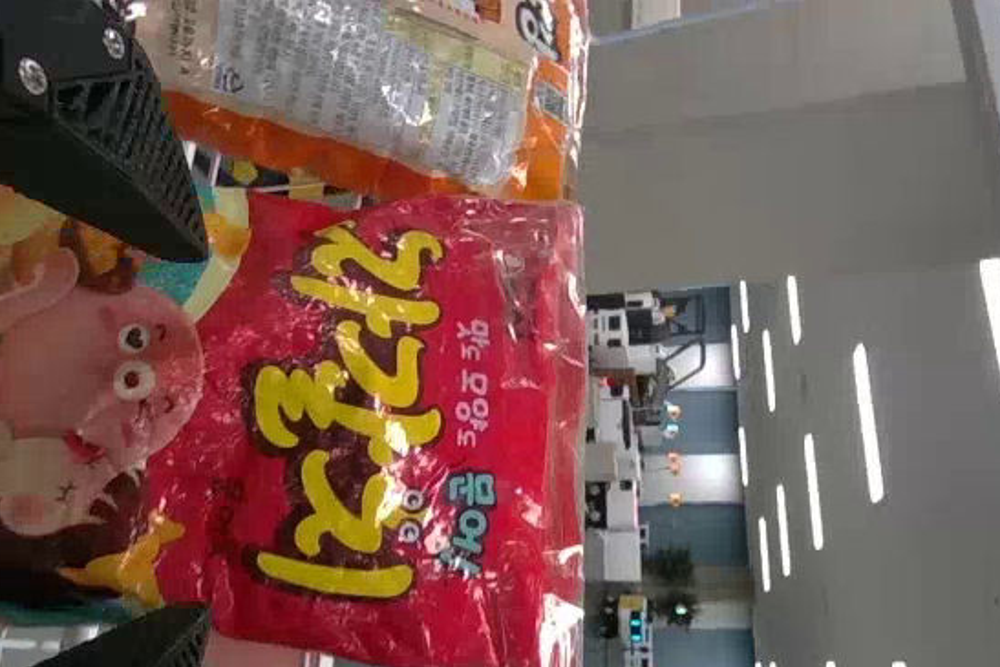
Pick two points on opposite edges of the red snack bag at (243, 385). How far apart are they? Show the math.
Actual span ≈ 13.4 cm
Edges: (233, 635), (252, 195)
Apparent span = sqrt((252 - 233)^2 + (635 - 195)^2) = 440 px
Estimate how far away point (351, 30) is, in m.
0.26
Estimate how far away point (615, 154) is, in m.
1.79
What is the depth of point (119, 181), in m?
0.12
